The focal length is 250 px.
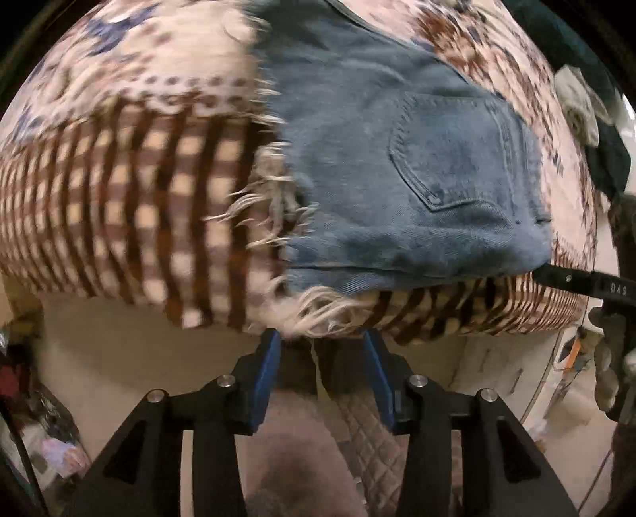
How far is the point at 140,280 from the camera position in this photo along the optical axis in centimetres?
14.8

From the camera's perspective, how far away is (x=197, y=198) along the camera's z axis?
0.444 feet

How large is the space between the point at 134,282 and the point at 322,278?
0.147 metres

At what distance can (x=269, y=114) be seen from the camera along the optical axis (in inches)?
5.47

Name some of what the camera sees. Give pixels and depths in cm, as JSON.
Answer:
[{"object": "floral blanket", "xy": [131, 159], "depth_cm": 12.1}]

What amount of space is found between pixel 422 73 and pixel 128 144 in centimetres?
24.9

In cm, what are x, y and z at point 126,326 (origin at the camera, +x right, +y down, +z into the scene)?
(-58.6, 17.3, 55.1)

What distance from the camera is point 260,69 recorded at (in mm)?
135

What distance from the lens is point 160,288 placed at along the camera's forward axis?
15.3 cm

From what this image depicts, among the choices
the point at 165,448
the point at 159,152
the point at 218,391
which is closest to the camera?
the point at 165,448

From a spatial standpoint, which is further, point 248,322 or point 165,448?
point 248,322

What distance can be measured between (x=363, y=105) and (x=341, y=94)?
0.061 feet

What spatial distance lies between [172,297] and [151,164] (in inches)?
3.85

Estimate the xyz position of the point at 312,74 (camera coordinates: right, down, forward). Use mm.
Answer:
(-6, -146, 140)

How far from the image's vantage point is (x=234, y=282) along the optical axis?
0.508 feet

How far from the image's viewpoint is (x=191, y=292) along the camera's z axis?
0.156m

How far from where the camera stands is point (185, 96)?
0.408 ft

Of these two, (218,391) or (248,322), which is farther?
(248,322)
